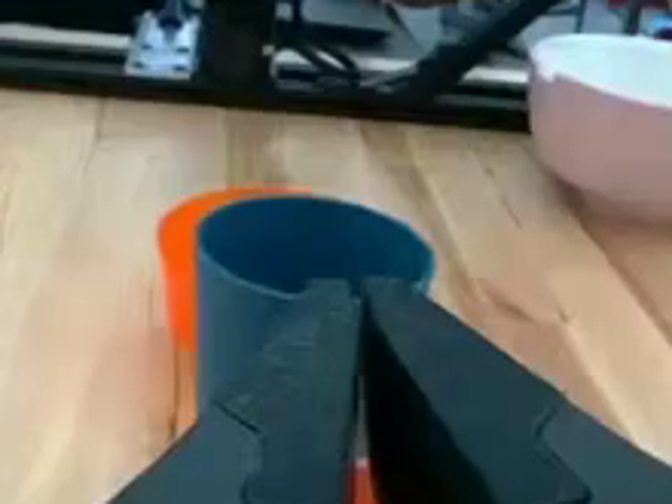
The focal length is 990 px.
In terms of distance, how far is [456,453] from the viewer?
0.234 ft

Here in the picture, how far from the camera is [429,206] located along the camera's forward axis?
62.5 centimetres

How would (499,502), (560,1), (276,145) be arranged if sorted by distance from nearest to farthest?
(499,502), (276,145), (560,1)

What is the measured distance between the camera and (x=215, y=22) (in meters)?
0.732

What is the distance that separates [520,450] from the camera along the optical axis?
0.069m

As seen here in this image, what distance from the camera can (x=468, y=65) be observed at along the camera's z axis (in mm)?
774

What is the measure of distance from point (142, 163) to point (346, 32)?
1.830ft

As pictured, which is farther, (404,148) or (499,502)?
(404,148)

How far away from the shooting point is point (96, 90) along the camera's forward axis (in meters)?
0.736

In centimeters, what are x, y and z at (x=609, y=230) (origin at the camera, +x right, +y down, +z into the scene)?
(16.7, -1.5, 62.4)

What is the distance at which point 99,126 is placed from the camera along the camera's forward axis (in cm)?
67.9

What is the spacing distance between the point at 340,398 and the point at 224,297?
0.226 meters

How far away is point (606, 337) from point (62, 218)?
0.971ft

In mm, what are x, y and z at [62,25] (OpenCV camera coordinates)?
(-294, -242, 1025)

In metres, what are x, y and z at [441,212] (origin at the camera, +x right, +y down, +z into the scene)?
(0.064, -0.026, 0.617)

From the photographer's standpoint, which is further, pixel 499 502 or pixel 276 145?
pixel 276 145

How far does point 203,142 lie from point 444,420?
2.029 feet

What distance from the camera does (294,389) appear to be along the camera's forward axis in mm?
77

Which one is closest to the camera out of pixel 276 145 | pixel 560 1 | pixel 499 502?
pixel 499 502

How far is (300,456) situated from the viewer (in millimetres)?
66
